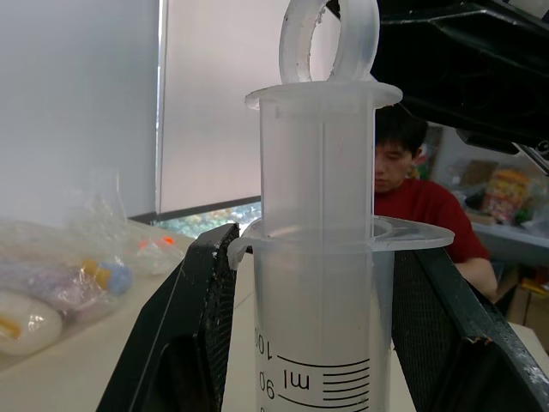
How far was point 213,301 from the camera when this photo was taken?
72 millimetres

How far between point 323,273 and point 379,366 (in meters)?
0.030

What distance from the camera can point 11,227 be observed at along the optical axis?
0.388 metres

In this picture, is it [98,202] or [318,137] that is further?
[98,202]

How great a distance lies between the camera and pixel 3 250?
346 millimetres

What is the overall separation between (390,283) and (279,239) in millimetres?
29

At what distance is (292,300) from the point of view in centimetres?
7.8

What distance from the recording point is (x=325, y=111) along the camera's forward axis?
71 mm

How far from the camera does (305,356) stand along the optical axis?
7.8 cm

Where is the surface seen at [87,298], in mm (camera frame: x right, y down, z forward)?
(-190, 92, 339)

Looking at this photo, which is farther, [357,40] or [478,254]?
[478,254]

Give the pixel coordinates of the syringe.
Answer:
(322, 284)

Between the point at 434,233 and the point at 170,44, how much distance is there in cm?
96.3

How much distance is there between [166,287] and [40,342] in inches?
12.55

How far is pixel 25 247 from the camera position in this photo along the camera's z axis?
0.359 metres

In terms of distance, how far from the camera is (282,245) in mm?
76

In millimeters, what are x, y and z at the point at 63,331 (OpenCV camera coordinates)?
(-208, 123, 329)

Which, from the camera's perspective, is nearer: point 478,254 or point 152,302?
point 152,302
